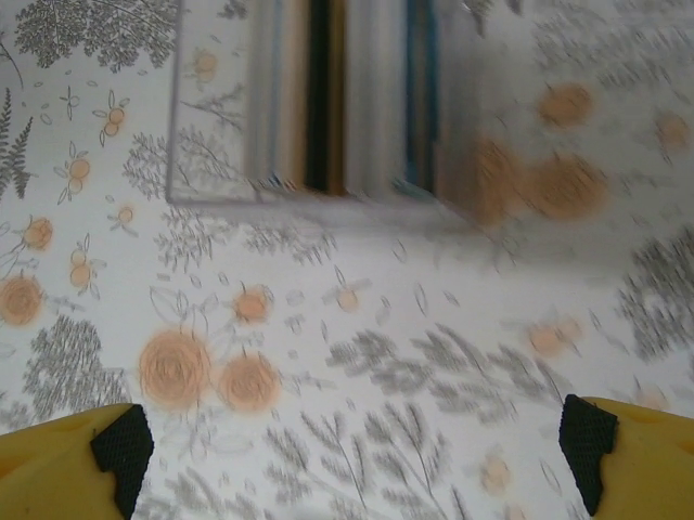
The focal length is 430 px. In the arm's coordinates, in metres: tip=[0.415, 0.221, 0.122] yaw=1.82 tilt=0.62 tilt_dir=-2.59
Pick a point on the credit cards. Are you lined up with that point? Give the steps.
Credit cards: at (337, 98)
Spot straight below the gripper: (400, 369)
Offset right in the image ~ -0.013 m
Offset up in the image ~ 0.102 m
Image right, in the arm's axes = (cos(yaw), sin(yaw)) = (cos(1.82), sin(1.82)) = (-0.247, 0.969)
Image up, in the arm's axes = (-sin(yaw), cos(yaw)) = (-0.969, -0.247)
Move = offset right * image right + offset up * image up = -0.013 * (-0.247, 0.969) + 0.102 * (-0.969, -0.247) = (-0.096, -0.038) m
Target = tip + move = (0.415, 0.221) + (-0.096, -0.038) = (0.319, 0.183) m
Distance to move = sqrt((-0.096)**2 + (-0.038)**2) = 0.103 m
Lined up (within 0.02 m)? 0.103 >= 0.02, so no
